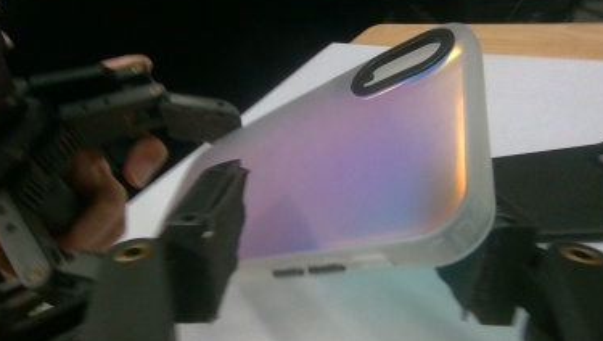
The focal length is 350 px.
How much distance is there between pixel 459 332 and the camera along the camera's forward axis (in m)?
0.211

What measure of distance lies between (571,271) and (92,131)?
7.36 inches

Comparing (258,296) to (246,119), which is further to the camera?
(246,119)

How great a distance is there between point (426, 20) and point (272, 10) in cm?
68.3

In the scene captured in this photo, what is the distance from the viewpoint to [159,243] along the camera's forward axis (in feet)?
0.237

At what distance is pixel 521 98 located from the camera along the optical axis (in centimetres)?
32.4

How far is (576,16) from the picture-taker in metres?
1.389

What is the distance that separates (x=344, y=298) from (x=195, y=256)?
206mm

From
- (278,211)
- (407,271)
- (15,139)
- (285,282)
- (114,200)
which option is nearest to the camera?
(278,211)

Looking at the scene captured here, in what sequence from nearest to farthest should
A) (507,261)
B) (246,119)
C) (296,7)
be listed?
(507,261), (246,119), (296,7)

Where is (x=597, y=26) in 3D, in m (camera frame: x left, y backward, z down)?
(-0.320, -0.380, -0.156)

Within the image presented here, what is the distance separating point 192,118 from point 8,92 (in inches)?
3.00

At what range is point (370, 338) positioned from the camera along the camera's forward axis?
9.05 inches

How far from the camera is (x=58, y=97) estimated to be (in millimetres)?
168

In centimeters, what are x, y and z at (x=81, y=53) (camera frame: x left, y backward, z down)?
(51.6, -80.5, -27.3)

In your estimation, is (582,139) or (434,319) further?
(582,139)

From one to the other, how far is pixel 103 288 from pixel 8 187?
11.7 centimetres

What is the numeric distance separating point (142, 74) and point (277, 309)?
0.643 ft

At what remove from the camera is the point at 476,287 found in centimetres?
7.5

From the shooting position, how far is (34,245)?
12.3cm

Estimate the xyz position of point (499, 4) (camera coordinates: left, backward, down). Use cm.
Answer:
(-77.5, -136.7, -65.3)

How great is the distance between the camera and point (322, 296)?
0.266 meters

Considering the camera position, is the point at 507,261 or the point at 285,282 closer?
the point at 507,261
